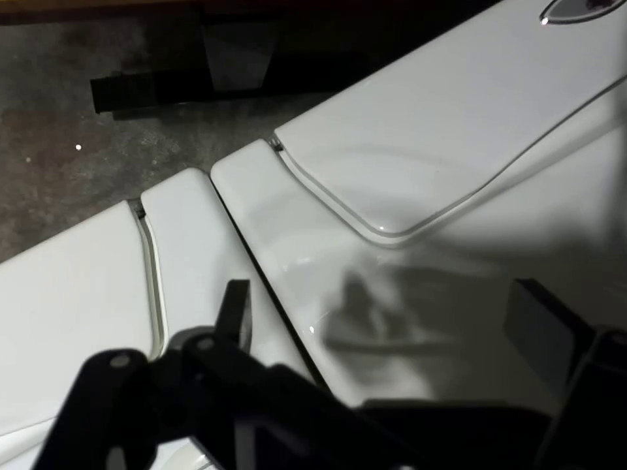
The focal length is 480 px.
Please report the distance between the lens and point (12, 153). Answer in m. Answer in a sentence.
I'd estimate 1.068 m.

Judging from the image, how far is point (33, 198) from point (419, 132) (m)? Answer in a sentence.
It comes to 1.001 m.

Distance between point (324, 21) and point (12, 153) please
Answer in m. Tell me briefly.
Around 0.787 m, point to point.

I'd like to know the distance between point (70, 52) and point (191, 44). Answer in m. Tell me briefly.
Around 0.280 m.

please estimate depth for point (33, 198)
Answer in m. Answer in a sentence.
Its depth is about 1.066 m.

